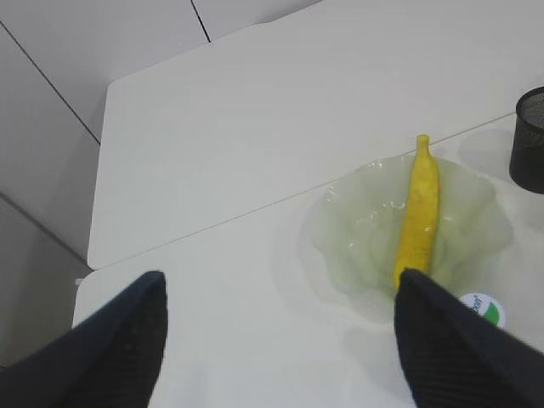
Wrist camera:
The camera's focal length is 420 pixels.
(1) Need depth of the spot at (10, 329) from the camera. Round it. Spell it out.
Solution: forty-five inches
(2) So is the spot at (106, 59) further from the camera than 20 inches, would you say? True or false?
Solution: true
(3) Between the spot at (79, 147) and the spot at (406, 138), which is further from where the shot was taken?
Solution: the spot at (79, 147)
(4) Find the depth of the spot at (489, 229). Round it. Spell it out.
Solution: nineteen inches
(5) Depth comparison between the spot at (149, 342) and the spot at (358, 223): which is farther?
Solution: the spot at (358, 223)
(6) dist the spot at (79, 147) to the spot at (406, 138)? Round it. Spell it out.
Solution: thirty-six inches
